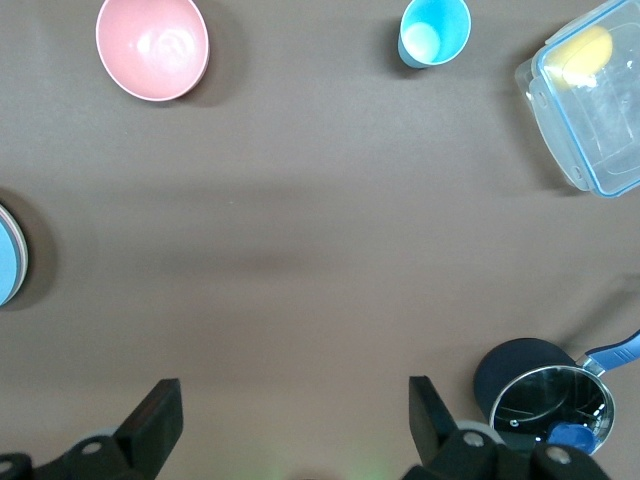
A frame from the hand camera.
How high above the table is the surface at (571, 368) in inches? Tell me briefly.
Relative to the table, the height of the surface at (571, 368) is 3.3 inches.
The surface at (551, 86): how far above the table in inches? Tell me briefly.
Relative to the table, the height of the surface at (551, 86) is 2.9 inches.
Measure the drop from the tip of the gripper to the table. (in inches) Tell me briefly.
The fingertips are 16.4 inches off the table.
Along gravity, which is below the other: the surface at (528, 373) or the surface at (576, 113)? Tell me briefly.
The one that's lower is the surface at (576, 113).
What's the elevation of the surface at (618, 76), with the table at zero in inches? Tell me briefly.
The surface at (618, 76) is 2.0 inches above the table.
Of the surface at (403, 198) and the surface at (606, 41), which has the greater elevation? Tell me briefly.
Of the surface at (403, 198) and the surface at (606, 41), the surface at (606, 41) is higher.
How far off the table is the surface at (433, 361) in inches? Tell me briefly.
Measured up from the table, the surface at (433, 361) is at 0.0 inches.
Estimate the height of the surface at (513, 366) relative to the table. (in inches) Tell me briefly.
Measured up from the table, the surface at (513, 366) is at 2.3 inches.
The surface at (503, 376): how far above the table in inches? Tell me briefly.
Measured up from the table, the surface at (503, 376) is at 2.5 inches.
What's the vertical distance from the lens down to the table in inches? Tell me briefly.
The camera is 22.1 inches above the table.
